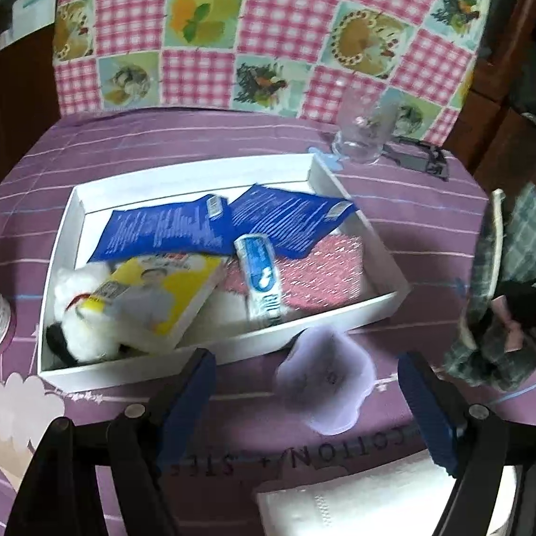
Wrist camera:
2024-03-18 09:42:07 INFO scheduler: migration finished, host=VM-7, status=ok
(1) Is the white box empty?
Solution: No, it holds several items.
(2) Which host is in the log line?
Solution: The host in the log line is VM-7.
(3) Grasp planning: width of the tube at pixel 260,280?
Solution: A grasp on the tube at pixel 260,280 requires a jaw opening of about 1.0 inches.
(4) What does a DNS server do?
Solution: It translates domain names into IP addresses.
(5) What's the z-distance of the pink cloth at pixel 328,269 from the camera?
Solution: The z-distance from the camera to the pink cloth at pixel 328,269 is 8.8 inches.
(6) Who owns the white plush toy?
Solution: I can't tell who owns it from a photo.
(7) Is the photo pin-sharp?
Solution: No, it looks somewhat soft, with fine details and small print smeared.
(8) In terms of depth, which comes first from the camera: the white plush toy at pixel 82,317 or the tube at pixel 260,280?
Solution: Of the white plush toy at pixel 82,317 and the tube at pixel 260,280, the shallower in depth is the white plush toy.
